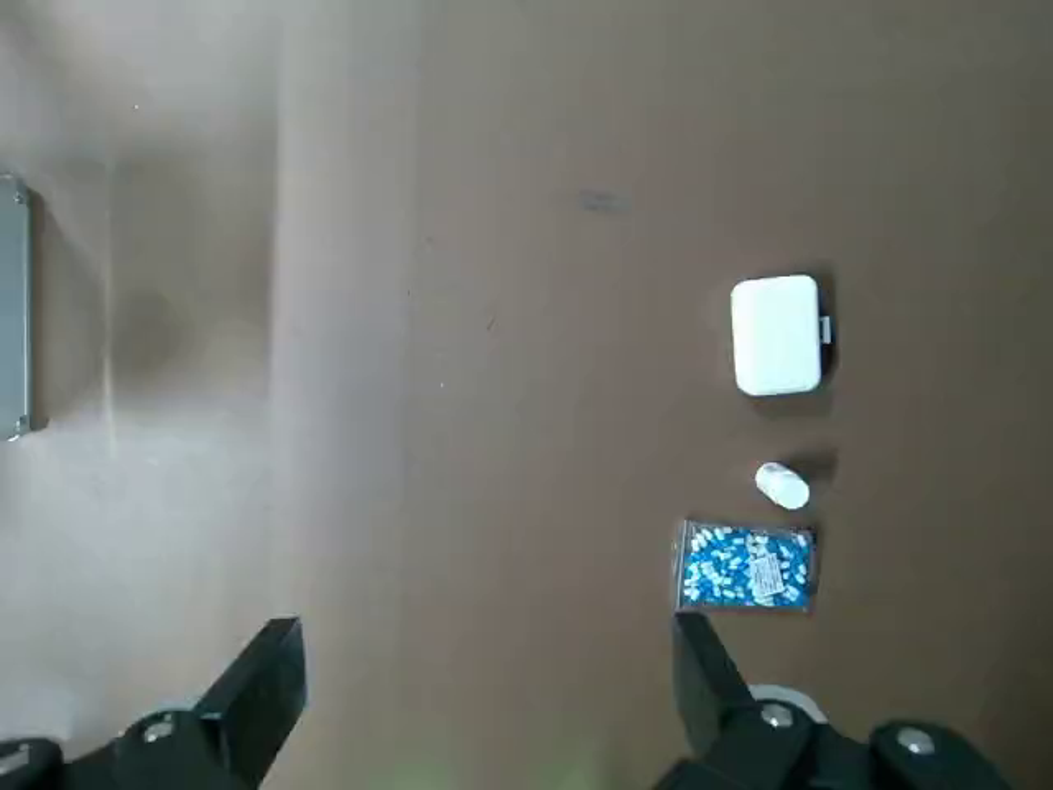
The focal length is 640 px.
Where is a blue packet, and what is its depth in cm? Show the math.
Position in the image: (729, 566)
Edges: (675, 564), (815, 566)
Size in pixels = √((815 - 675)² + (566 - 564)²) = 140 px
Actual size ≈ 14.2 cm
Distance = focal length × actual size / size in pixels = 640 × 14.2 / 140 = 64.9 cm
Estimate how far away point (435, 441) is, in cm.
63.6
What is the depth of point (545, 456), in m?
0.64
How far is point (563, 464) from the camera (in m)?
0.64
